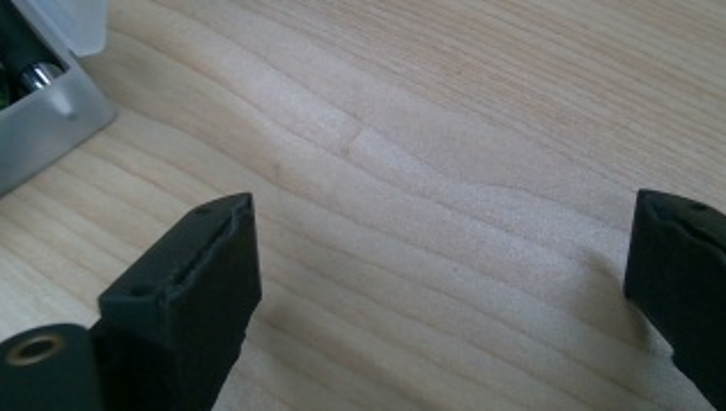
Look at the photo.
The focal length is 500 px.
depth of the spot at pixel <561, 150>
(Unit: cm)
11.8 centimeters
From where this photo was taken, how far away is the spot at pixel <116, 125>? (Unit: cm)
13.5 centimeters
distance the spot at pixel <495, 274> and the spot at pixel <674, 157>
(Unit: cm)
5.4 centimeters
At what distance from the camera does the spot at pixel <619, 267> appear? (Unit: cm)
10.6 centimeters
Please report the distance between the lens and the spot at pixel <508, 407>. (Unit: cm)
9.8 centimeters
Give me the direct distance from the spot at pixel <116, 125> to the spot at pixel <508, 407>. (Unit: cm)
11.7 centimeters
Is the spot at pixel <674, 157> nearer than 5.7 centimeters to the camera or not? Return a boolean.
False
